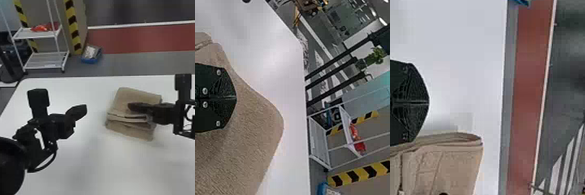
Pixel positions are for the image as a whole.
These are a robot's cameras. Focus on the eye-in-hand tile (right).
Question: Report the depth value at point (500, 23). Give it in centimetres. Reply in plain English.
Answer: Point (500, 23) appears at a camera distance of 42.8 cm.

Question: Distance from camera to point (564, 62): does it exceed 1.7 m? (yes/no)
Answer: Yes.

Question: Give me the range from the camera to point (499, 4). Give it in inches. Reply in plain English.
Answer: Measured from the camera, point (499, 4) is 16.3 in away.

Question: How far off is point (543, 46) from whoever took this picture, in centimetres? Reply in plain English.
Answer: The z-distance from the camera to point (543, 46) is 280.2 cm.

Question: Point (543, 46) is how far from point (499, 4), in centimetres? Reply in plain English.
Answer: Taking depth into account, point (499, 4) and point (543, 46) are 252.2 cm apart.

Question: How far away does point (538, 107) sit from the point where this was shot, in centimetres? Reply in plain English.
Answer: The distance between the lens and point (538, 107) is 310.8 cm.

